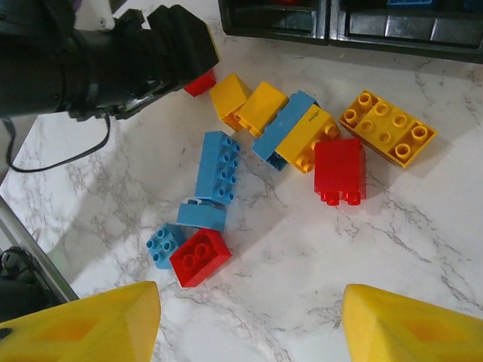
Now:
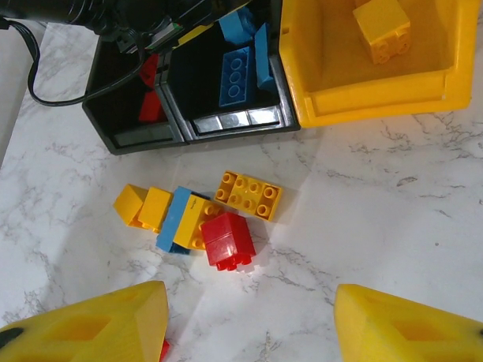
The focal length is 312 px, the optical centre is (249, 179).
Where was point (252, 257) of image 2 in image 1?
[362, 200]
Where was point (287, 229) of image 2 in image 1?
[419, 183]
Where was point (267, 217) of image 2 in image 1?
[404, 160]
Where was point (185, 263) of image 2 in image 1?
[272, 179]
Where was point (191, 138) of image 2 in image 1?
[334, 37]
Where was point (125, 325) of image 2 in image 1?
on the gripper
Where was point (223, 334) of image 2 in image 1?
[296, 267]
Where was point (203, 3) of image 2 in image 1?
moved
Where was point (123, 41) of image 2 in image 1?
out of view
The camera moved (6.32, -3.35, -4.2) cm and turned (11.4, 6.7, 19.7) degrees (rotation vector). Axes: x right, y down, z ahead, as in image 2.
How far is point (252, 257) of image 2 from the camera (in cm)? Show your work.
In image 1: (362, 200)
Lens distortion: small
Without the rotation = (362, 200) rotated by (-11.4, -6.7, -19.7) degrees = (336, 228)
Shift in x = 336 − 252 = 84 px
Pixels from centre = 336 − 249 = 87 px
Depth = (focal length × move right − pixels from centre × move ahead) ÷ shift = (312 × 6.32 − 87 × (-4.2)) ÷ 84 = (1971.84 − (-365.4)) ÷ 84 = 2337.24 ÷ 84 = 27.8 cm
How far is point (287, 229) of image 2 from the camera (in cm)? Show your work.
In image 1: (419, 183)
Lens distortion: small
Without the rotation = (419, 183) rotated by (-11.4, -6.7, -19.7) degrees = (378, 194)
Shift in x = 378 − 287 = 91 px
Pixels from centre = 378 − 249 = 129 px
Depth = (focal length × move right − pixels from centre × move ahead) ÷ shift = (312 × 6.32 − 129 × (-4.2)) ÷ 91 = (1971.84 − (-541.8)) ÷ 91 = 2513.64 ÷ 91 = 27.6 cm
